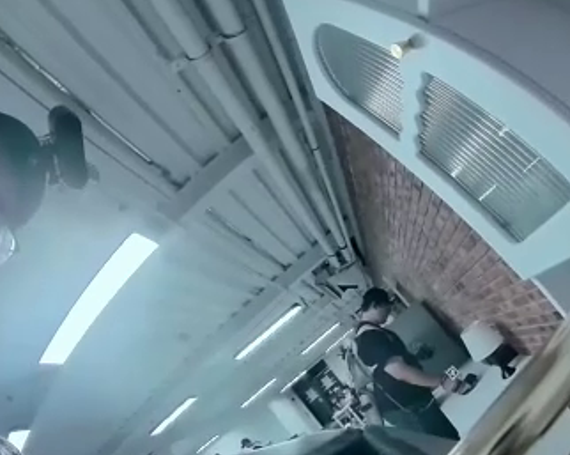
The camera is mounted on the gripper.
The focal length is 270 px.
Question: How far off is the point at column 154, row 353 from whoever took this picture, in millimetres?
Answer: 3005 millimetres

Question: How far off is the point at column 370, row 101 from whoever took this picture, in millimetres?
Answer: 504 millimetres

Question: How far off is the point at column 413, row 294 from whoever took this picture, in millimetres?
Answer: 2664 millimetres

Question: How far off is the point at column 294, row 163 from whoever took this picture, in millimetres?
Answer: 1813 millimetres

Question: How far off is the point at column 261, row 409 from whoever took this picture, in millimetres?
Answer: 3604 millimetres

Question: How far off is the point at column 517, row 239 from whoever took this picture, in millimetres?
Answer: 327 millimetres

